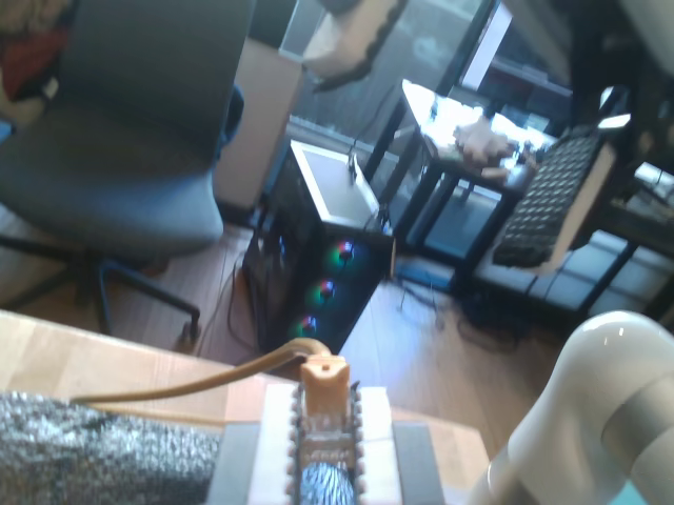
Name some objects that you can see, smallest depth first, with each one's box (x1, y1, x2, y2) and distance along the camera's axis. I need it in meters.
- silver foil sheet: [0, 392, 219, 505]; 0.483 m
- gray office chair: [0, 0, 252, 339]; 1.493 m
- black computer tower: [243, 141, 394, 354]; 1.691 m
- black desk: [364, 81, 534, 290]; 1.920 m

